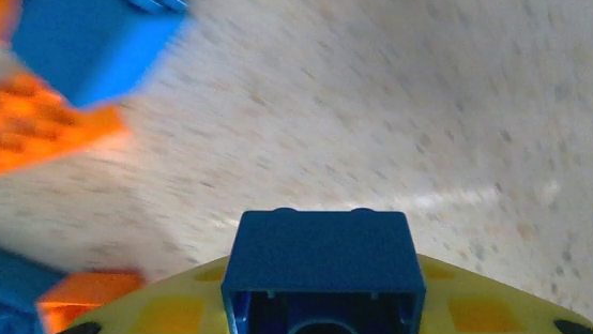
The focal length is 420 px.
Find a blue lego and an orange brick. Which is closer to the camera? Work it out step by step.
Blue lego: pixel (324, 289), depth ≈ 6.5 cm
Orange brick: pixel (25, 125), depth ≈ 14.6 cm
Compare the depths: 6.5 < 14.6
Closer: blue lego
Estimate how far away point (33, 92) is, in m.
0.141
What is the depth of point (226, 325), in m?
0.063
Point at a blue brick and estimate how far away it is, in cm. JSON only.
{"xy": [99, 18], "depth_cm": 11.7}
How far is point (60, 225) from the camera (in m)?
0.182
